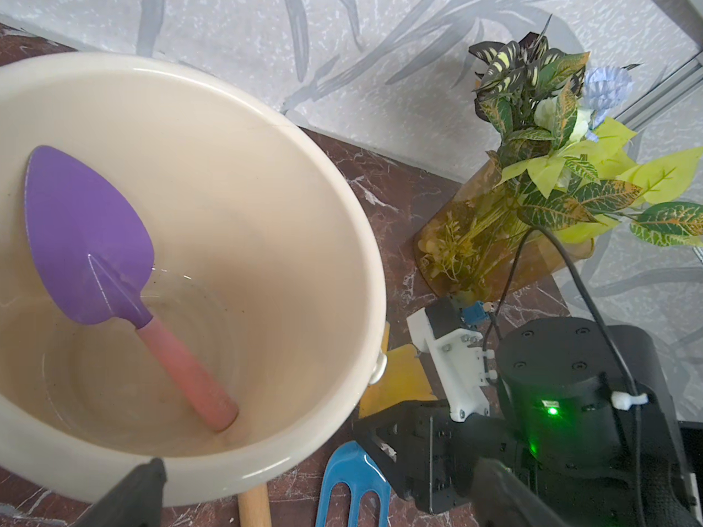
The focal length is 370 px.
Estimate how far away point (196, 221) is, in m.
0.304
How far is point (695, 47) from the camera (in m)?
0.614
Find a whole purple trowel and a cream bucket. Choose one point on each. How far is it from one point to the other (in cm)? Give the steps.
Whole purple trowel: pixel (91, 240), depth ≈ 22.3 cm
Cream bucket: pixel (133, 66), depth ≈ 20.4 cm
Difference in the image plane ≈ 9.5 cm
Depth difference = 22.3 − 20.4 = 1.9 cm
Total distance = √(difference in the image plane² + depth difference²) = √(9.5² + 1.9²) = 9.7 cm
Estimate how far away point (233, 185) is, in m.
0.276
